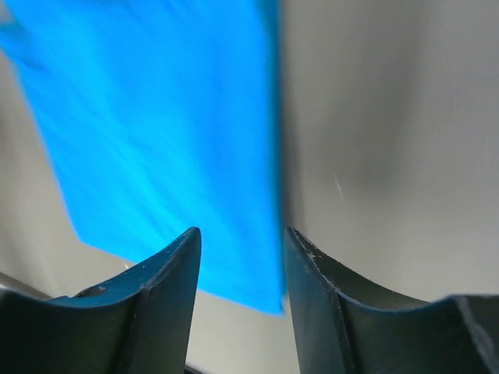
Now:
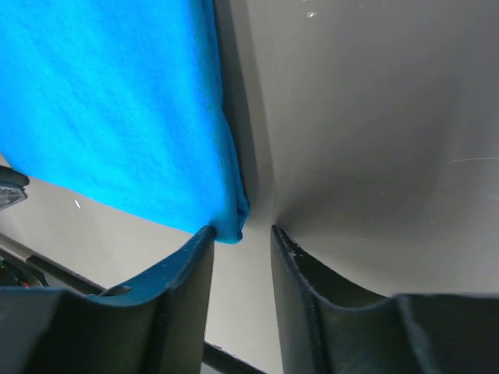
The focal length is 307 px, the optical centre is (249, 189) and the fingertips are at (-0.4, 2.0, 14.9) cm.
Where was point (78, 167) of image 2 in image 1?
[140, 240]
